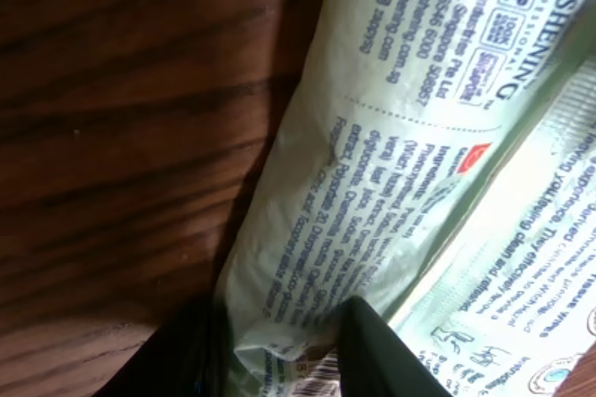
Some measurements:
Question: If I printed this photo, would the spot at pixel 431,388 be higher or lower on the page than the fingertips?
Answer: lower

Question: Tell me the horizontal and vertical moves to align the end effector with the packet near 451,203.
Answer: 3.3 centimeters right; 2.4 centimeters up

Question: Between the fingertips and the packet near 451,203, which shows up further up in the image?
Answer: the packet near 451,203

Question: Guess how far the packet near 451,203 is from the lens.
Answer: 8.9 centimeters

